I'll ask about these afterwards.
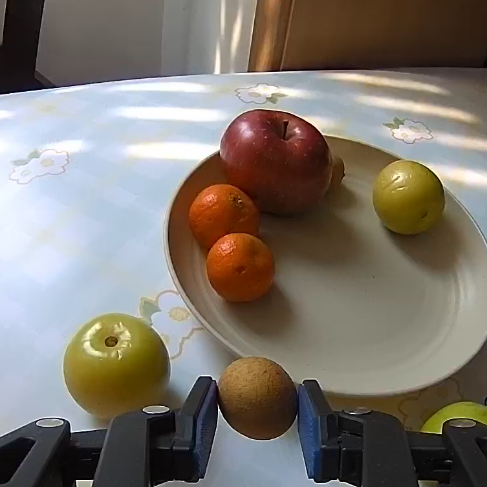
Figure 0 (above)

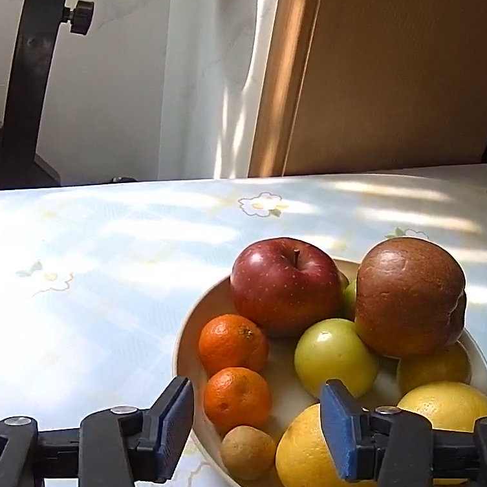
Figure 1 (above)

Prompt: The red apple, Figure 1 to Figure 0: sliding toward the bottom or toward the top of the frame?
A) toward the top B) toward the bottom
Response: A)

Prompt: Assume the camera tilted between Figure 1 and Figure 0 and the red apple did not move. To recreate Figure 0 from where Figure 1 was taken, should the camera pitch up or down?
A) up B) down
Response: B)

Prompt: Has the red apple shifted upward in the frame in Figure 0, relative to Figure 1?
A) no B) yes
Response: B)

